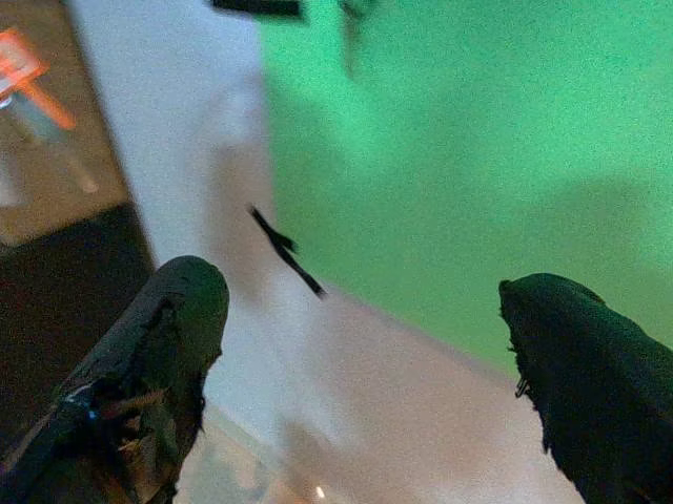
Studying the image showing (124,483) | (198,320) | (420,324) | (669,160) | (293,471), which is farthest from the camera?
(293,471)

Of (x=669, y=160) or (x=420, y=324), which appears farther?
(x=420, y=324)

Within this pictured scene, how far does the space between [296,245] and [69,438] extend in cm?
39.0

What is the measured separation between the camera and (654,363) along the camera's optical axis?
2.51 inches

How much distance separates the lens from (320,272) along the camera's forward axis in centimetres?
44.2

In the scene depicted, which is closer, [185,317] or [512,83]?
[185,317]

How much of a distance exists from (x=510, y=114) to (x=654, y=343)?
0.210 meters

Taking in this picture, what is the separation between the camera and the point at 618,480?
0.063m

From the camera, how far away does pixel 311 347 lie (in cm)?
53.2

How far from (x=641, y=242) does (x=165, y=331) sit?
0.872 feet

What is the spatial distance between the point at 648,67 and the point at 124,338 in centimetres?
24.8

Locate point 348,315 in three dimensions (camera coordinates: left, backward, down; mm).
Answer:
(-13, -449, 72)

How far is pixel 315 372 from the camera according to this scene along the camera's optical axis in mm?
559

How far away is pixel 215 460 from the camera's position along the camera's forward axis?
833 millimetres

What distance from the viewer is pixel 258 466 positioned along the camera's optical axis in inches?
32.43

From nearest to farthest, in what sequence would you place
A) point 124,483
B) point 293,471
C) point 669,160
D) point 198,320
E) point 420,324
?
point 124,483 → point 198,320 → point 669,160 → point 420,324 → point 293,471

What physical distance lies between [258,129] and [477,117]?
207mm

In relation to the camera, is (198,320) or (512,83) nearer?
(198,320)

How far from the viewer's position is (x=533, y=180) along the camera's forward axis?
0.854 feet

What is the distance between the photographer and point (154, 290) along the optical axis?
0.081 metres

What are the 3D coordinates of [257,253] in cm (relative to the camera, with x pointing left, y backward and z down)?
(9.2, -49.8, 0.7)

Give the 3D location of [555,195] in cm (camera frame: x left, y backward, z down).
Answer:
(-13.4, -25.7, -3.2)

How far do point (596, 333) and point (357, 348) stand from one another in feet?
1.347
